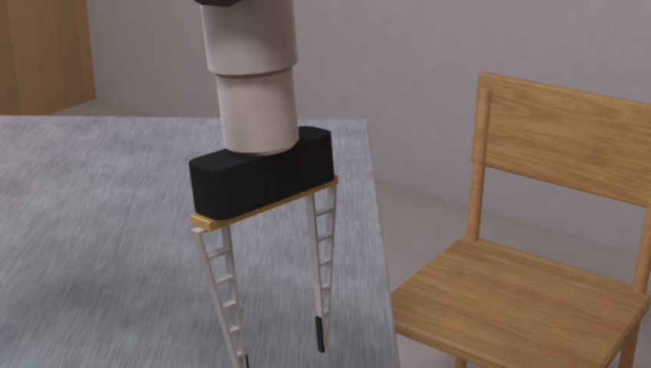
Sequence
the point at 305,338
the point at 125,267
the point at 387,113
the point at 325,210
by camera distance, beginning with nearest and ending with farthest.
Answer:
the point at 325,210, the point at 305,338, the point at 125,267, the point at 387,113

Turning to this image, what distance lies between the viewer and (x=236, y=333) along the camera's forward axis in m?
0.506

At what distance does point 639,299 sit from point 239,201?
1472mm

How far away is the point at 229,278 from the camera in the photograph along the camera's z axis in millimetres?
489

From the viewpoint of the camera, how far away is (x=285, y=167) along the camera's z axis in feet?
1.591

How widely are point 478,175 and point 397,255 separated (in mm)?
997

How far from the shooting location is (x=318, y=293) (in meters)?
0.543

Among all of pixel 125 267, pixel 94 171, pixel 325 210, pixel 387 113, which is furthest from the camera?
pixel 387 113

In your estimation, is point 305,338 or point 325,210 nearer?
point 325,210

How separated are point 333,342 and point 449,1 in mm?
2415

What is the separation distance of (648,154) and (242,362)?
136.0cm

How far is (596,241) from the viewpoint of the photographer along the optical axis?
2971 millimetres

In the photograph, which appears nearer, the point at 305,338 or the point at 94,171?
the point at 305,338

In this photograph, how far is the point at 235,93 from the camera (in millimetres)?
461

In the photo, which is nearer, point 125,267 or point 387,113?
point 125,267

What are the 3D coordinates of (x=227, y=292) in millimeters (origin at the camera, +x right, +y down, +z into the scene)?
(-92, 103, 820)

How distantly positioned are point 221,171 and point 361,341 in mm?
336

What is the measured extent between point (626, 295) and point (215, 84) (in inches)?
94.29

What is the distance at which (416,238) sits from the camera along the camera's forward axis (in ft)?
9.782

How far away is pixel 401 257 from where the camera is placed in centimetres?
285.5

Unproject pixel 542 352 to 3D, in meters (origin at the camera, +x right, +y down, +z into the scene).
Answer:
(0.395, 0.307, 1.580)

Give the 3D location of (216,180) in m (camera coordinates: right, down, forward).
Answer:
(-0.058, -0.002, 0.458)

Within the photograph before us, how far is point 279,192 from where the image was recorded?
48.5cm
